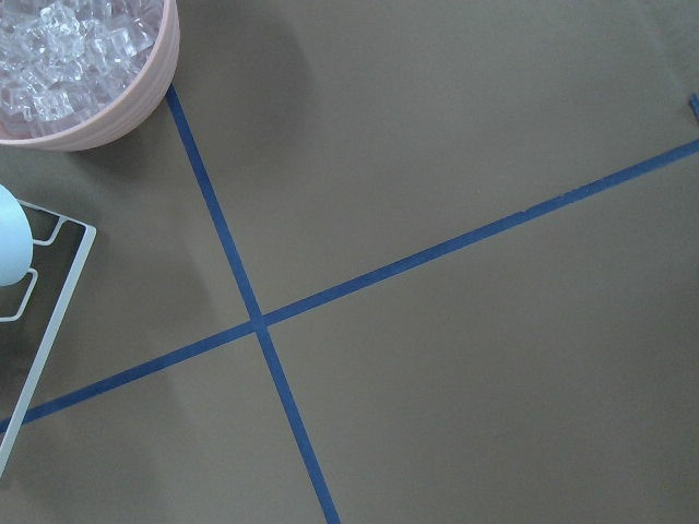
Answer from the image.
Where along the depth axis is pixel x=44, y=228, counting from the camera? (in cm)
Answer: about 41.5 cm
What distance is pixel x=507, y=381 from the camera at? (in cm)
Answer: about 40.0 cm
Looking at this photo, what's the depth of pixel x=581, y=22? (in cm)
Answer: about 42.7 cm
What distance separates pixel x=614, y=106 from the camera? (in cm)
Answer: about 41.8 cm
What's the camera depth reading for pixel x=215, y=155? (in cm)
Answer: about 42.7 cm
So is pixel x=536, y=76 further from the camera than 100 cm, would you say? Answer yes or no.
Answer: no
Find the distance between pixel x=507, y=381 and pixel x=536, y=76. (in cm)
Answer: about 25.2 cm
camera to pixel x=635, y=119 distance pls
(in cm)
Answer: about 41.6 cm
